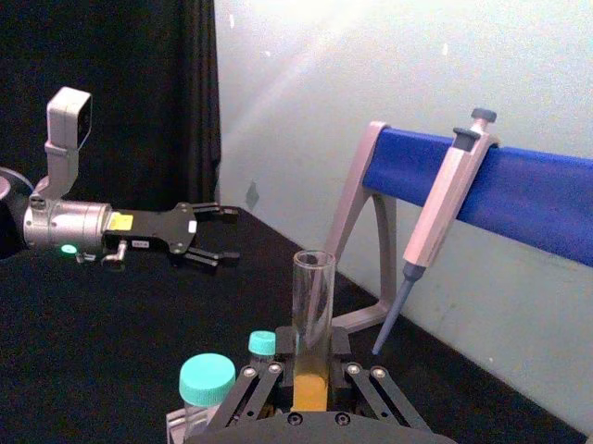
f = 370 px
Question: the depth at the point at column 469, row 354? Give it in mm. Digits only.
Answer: 458

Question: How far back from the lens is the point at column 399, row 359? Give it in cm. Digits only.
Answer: 44

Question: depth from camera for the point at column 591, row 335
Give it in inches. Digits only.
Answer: 14

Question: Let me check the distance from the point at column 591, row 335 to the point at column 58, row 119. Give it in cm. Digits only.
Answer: 52

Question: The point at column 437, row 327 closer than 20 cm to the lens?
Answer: Nope

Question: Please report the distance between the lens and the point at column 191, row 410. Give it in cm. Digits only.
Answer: 22

